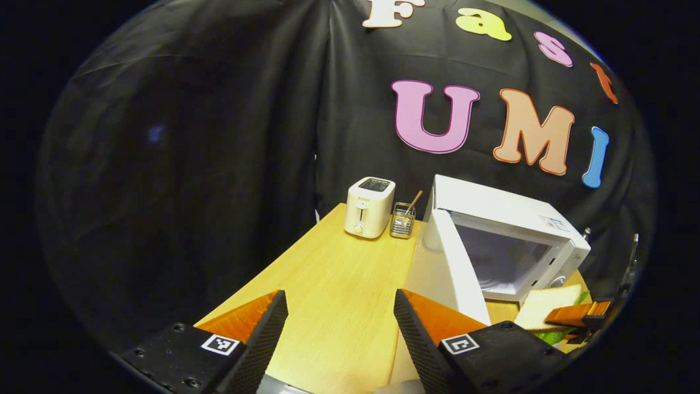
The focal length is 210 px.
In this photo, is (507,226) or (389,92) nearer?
(507,226)

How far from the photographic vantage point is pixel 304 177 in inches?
33.45

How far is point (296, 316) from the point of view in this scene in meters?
0.338

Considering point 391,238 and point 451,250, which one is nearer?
point 451,250

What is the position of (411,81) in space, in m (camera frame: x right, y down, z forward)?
(0.234, -0.493, 0.656)

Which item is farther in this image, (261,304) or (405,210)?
(405,210)

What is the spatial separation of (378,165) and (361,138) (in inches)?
5.47

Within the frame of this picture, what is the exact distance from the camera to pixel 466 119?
610 mm

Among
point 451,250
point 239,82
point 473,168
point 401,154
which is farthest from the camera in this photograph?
point 401,154

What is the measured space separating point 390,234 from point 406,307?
573mm

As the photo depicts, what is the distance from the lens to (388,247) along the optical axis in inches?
23.97

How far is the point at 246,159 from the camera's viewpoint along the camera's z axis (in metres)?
0.551

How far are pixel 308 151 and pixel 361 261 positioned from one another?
1.744 feet

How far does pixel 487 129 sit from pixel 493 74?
0.253 m

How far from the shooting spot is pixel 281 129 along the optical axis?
0.673m

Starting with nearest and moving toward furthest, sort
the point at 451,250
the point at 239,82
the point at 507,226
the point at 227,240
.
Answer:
the point at 451,250 < the point at 507,226 < the point at 239,82 < the point at 227,240

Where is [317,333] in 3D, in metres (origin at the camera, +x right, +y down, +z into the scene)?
(-0.058, 0.286, 0.308)

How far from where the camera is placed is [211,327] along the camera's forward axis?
0.070 m

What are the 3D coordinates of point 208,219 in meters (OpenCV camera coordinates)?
(-0.385, 0.068, 0.477)

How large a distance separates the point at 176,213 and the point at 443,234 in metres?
0.568

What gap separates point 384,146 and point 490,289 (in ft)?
2.163

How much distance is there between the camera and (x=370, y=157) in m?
0.819

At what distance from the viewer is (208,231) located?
481mm
